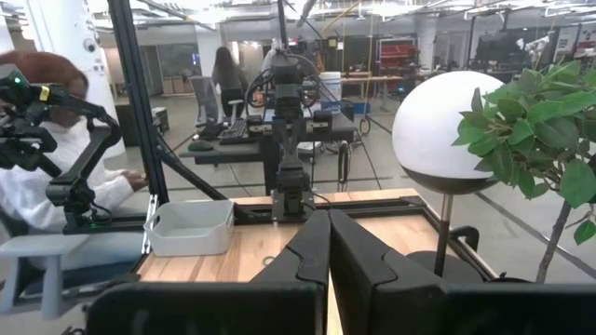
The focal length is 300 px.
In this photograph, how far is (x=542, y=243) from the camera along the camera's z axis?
2.15m

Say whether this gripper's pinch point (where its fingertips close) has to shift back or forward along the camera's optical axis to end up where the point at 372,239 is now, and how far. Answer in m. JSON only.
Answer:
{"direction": "back", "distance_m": 0.029}

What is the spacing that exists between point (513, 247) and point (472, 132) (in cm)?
223.1

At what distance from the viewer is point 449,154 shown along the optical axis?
0.44m

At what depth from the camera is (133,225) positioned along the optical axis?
0.83 meters

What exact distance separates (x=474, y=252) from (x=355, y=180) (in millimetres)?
2302

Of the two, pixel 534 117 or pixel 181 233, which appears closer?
pixel 534 117

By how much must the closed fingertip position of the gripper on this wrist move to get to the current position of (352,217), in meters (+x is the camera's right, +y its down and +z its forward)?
(0.138, 0.116, 0.742)

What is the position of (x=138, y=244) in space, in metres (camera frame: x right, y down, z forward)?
(-0.414, 0.192, 0.771)

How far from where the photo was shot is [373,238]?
0.08m

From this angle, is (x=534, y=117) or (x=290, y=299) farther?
(x=534, y=117)

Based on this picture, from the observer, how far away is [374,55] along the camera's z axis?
404.4cm

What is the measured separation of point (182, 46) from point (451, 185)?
14.743 ft

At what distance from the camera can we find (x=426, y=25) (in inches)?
152.12

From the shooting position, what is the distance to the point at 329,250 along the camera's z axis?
75 millimetres

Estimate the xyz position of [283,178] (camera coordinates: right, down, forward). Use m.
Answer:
(-0.042, 0.023, 0.796)

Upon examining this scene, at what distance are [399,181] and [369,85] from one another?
1773 mm

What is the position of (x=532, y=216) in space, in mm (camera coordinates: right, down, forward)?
(1889, 381, 2427)

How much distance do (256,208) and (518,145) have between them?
67.6 cm

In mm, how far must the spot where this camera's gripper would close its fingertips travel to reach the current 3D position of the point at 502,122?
400

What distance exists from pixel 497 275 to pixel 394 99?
3873mm

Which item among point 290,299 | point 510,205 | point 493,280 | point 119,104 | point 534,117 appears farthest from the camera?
point 119,104

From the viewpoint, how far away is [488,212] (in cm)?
257.8

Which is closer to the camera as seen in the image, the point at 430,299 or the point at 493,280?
the point at 430,299

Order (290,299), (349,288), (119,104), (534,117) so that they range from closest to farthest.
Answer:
(290,299) < (349,288) < (534,117) < (119,104)

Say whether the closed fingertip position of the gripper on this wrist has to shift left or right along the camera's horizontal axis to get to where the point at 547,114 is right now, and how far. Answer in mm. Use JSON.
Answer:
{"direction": "right", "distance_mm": 287}

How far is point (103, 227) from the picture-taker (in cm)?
82.9
